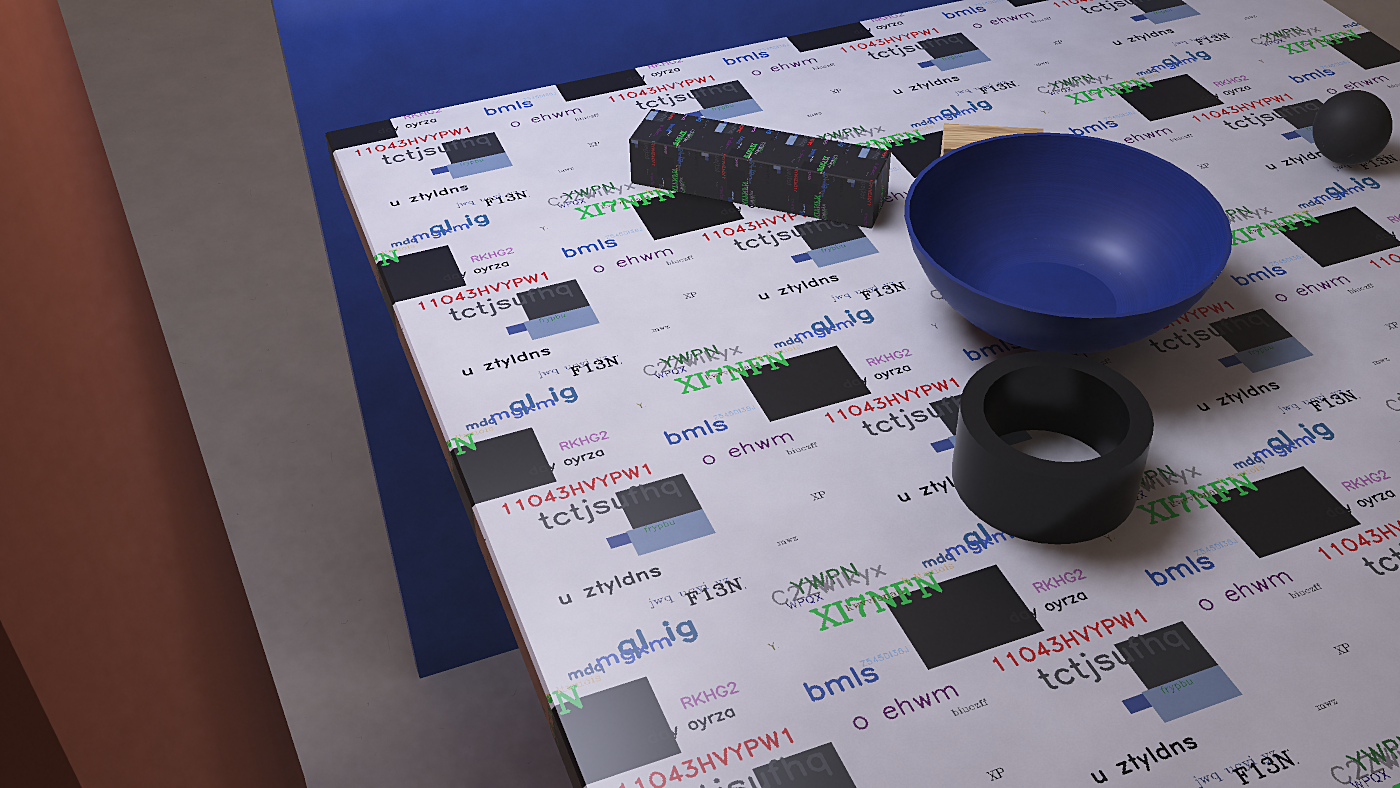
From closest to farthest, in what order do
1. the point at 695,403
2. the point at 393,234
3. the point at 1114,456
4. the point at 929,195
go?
the point at 1114,456 → the point at 695,403 → the point at 929,195 → the point at 393,234

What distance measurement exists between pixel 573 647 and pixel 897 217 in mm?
413

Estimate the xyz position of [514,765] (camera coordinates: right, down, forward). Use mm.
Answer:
(-192, 384, 1576)

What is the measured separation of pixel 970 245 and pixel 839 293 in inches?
3.56

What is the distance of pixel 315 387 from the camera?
202.9 cm

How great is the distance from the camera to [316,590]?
1.76m

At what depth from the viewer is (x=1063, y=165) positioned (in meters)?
0.98

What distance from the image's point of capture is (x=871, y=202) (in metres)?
1.00

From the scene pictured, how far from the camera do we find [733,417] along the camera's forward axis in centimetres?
87.4

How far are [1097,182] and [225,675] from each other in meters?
0.61

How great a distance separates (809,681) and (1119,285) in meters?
0.37

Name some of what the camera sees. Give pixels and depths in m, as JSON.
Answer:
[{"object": "bowl", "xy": [1065, 239], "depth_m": 0.981}, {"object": "ball", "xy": [1352, 127], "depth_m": 1.026}]

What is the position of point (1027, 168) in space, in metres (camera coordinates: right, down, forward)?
(0.211, -0.145, 0.981)

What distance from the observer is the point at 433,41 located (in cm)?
120.0

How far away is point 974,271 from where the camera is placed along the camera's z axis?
963 mm

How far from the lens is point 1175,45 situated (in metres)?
1.19

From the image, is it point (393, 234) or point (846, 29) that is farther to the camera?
point (846, 29)

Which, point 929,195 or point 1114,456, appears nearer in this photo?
point 1114,456
